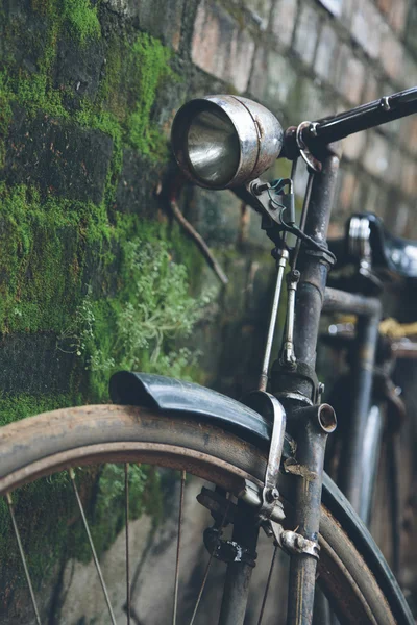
Ranking point (169, 103) and the black mudguard seen at (258, 435) by distance from the camera, which comes out farther? Return JSON. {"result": "point (169, 103)"}
Find the depth of point (104, 502). Give it in feet. Return JSON. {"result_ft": 4.3}
How far away does point (301, 507) sit from the point where this was shot (feet)? Return JSON. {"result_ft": 3.5}
I want to know how far point (96, 47) is from the camera. Give it in feet. Return JSON. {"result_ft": 4.0}
What distance is there between the black mudguard seen at (258, 435) and point (169, 103) (feet)? Return JSON. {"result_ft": 1.6}
